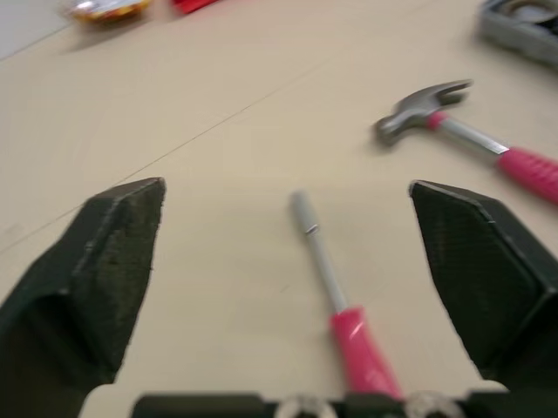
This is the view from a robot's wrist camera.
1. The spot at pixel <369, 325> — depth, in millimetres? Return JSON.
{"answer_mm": 165}
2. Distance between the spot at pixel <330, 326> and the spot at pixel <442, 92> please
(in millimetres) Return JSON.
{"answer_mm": 182}
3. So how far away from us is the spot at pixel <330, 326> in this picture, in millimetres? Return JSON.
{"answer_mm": 172}
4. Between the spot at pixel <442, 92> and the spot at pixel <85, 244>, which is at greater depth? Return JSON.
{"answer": "spot at pixel <442, 92>"}
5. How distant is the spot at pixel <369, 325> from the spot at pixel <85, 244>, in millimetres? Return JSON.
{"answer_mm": 140}
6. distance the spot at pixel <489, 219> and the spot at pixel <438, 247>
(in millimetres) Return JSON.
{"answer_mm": 19}
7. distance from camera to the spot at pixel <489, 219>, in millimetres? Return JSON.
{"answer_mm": 67}
